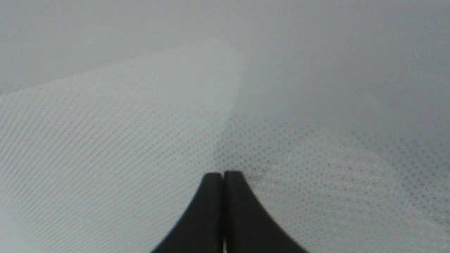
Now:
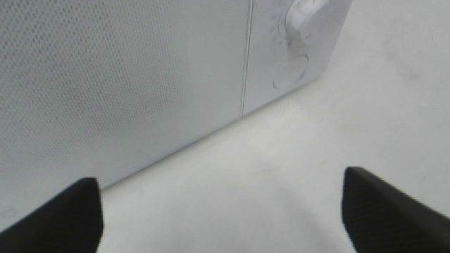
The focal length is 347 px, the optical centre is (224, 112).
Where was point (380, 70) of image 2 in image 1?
out of view
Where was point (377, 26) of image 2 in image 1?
out of view
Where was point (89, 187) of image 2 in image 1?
on the gripper
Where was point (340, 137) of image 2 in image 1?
out of view
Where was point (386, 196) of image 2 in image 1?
on the gripper
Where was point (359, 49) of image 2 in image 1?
out of view
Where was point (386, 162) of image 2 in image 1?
out of view
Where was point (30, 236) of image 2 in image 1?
on the gripper
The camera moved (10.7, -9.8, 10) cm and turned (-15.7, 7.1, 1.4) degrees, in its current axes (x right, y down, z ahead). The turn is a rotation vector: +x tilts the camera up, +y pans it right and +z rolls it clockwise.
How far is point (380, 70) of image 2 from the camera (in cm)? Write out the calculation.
In image 1: out of view, so can't triangulate
Depth ≈ 36.5 cm
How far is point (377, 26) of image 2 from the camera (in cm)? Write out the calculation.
In image 1: out of view, so can't triangulate
Depth ≈ 40.9 cm
